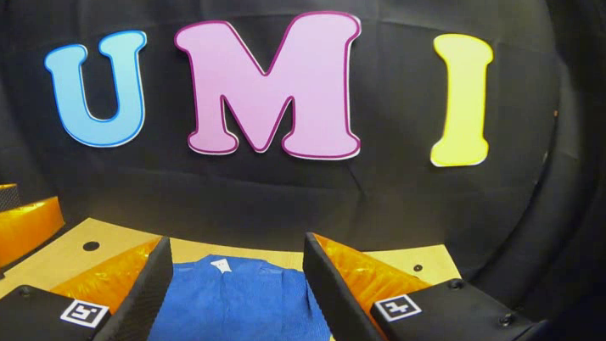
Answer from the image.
Find out if the point at [433, 128] is farther than 100 cm from the camera
no
The point at [270, 250] is less than 100 cm from camera, true?
yes
I'd like to know the distance between the point at [227, 10] and the point at [355, 89]. (Unit: cm)
Somewhere around 30.1 cm.
Give me the range from the camera to the point at [300, 110]. (Unit: cm)
Approximately 49.6 cm.
Guess how far the point at [355, 89] is from the lens. (Unit: cm)
It's roughly 47.9 cm from the lens.
Has the point at [215, 186] got more than 110 cm of space between it and the camera?
no
